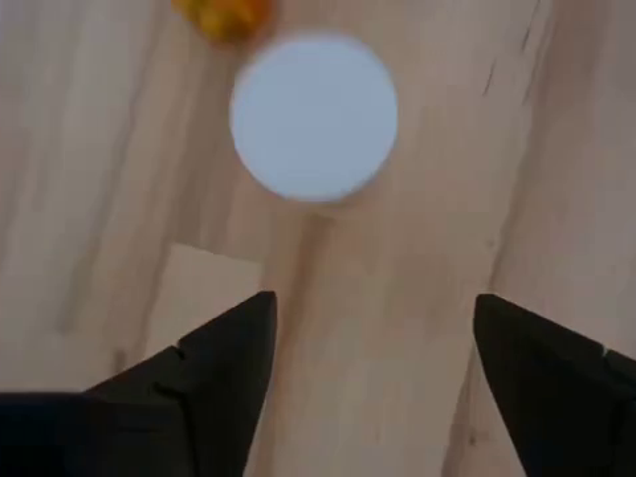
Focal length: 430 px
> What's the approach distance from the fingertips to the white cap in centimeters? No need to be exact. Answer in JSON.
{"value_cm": 2}
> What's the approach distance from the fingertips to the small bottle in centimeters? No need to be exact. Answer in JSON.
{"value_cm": 9}
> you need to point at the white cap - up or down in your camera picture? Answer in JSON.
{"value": "up"}
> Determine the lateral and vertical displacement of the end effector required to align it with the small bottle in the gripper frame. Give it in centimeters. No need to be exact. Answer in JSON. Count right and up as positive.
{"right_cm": -6, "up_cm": 8}
